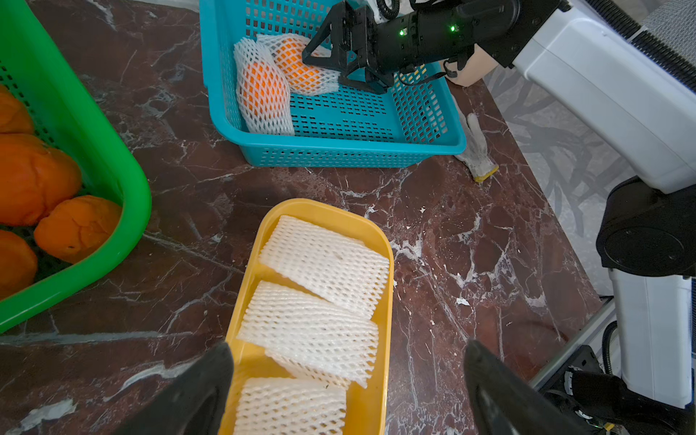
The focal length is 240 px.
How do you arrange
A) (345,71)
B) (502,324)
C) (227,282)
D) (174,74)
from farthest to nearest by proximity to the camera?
1. (502,324)
2. (174,74)
3. (345,71)
4. (227,282)

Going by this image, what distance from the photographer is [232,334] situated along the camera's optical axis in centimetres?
21.3

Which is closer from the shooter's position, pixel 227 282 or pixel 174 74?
pixel 227 282

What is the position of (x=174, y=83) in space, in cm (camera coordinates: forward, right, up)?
(33.9, -23.9, 17.3)

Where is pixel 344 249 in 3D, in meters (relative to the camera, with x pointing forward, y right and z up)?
(0.278, -0.002, -0.035)

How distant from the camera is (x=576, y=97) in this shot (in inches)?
9.23

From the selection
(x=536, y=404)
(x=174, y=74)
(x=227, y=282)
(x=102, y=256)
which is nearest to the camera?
(x=536, y=404)

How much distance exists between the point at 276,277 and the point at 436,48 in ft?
1.021

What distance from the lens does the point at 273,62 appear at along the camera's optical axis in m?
0.332

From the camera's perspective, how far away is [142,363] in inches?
9.21

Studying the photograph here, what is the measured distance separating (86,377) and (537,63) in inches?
19.76

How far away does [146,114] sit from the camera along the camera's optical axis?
1.020 feet

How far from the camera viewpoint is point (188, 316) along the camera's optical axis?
0.260 meters

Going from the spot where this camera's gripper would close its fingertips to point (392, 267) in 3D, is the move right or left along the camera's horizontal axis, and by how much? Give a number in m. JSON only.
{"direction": "right", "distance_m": 0.057}

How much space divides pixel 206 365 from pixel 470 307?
426 millimetres

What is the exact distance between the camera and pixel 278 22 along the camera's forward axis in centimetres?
37.5

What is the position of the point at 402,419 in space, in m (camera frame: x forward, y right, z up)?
(0.309, 0.071, -0.241)

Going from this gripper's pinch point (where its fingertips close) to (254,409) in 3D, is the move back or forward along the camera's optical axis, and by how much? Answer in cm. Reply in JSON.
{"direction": "forward", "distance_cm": 12.2}

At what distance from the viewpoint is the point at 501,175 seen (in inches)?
22.53

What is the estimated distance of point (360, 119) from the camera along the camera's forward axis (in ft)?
1.472

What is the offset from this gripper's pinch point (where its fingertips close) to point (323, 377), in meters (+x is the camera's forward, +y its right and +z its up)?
(0.168, -0.025, -0.112)

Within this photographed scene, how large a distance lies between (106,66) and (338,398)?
461 mm

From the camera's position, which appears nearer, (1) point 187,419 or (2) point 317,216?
(1) point 187,419

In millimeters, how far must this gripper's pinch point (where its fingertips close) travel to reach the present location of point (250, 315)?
168

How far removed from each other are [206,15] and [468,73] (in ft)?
1.844

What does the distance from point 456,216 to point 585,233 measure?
0.429 meters

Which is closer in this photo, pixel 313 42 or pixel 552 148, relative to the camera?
pixel 313 42
